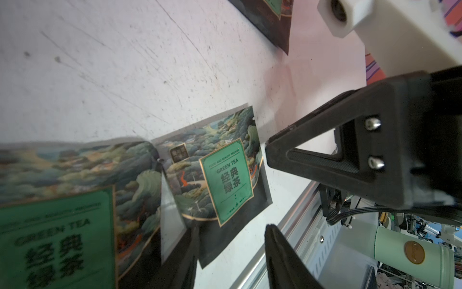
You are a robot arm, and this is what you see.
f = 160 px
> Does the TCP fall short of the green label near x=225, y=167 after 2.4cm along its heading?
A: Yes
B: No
A
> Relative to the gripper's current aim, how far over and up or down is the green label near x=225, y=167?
0.5cm to the left; 2.0cm up
